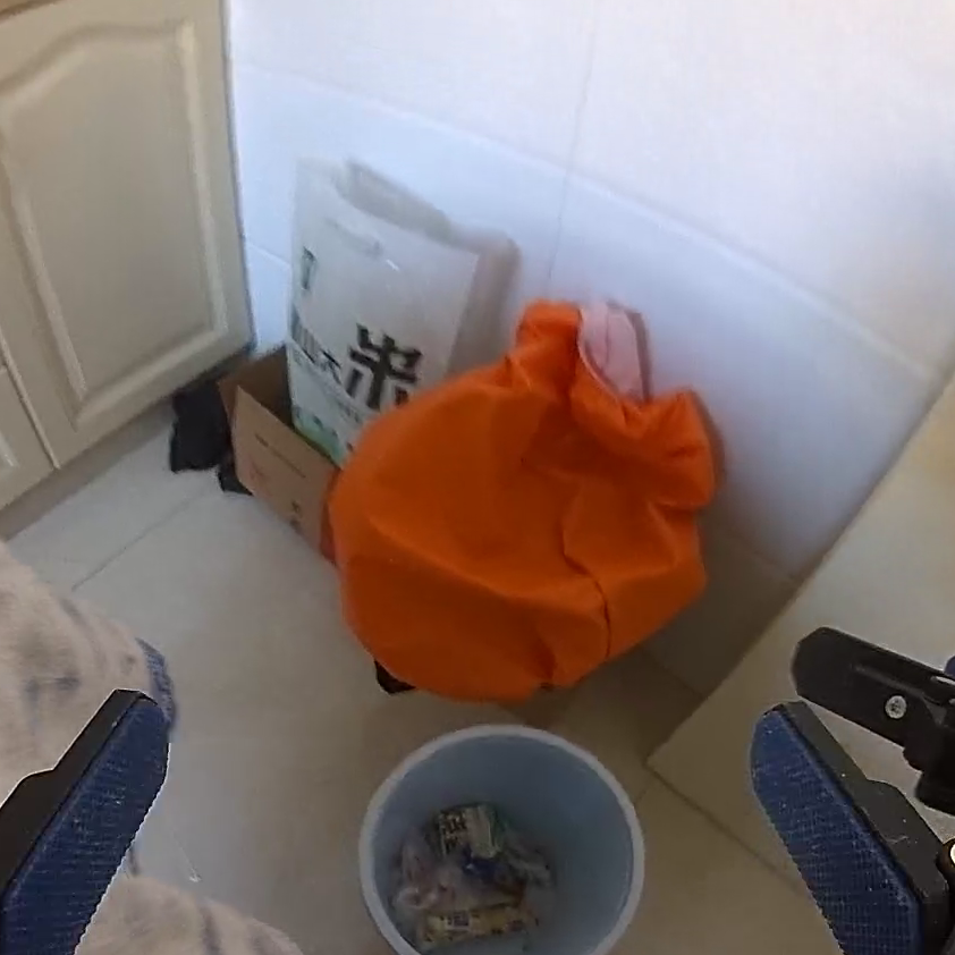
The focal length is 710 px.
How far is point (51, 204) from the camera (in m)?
0.704
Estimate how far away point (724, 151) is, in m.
0.477
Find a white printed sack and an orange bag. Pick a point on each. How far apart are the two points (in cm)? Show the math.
White printed sack: pixel (374, 311), depth ~ 69.9 cm
Orange bag: pixel (522, 515), depth ~ 63.7 cm
Difference in the image plane ~ 25.0 cm
Depth difference = 69.9 - 63.7 = 6.2 cm
Total distance = sqrt(difference in the image plane**2 + depth difference**2) = sqrt(25.0**2 + 6.2**2) = 25.8 cm
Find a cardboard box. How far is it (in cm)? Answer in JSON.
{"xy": [278, 453], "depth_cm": 91.3}
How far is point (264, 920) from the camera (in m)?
0.691
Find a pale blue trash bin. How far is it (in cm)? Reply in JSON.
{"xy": [573, 782], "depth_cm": 61.3}
